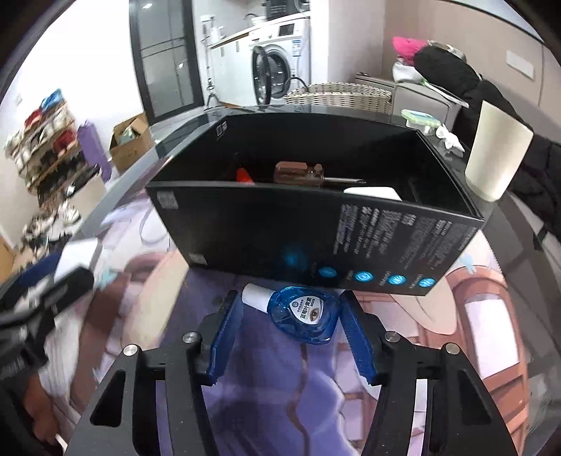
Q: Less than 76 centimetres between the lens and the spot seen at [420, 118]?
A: yes
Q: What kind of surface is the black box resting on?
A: A table with a colorful patterned covering
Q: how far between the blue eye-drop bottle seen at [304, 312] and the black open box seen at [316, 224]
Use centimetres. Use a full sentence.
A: Between the blue eye-drop bottle seen at [304, 312] and the black open box seen at [316, 224], the distance is 4.5 centimetres.
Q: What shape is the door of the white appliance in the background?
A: Round
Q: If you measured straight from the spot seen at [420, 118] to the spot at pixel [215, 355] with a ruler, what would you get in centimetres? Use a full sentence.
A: The distance separating the spot seen at [420, 118] and the spot at pixel [215, 355] is roughly 48.0 centimetres.
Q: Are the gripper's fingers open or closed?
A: They are partly open, with a small bottle between the tips.
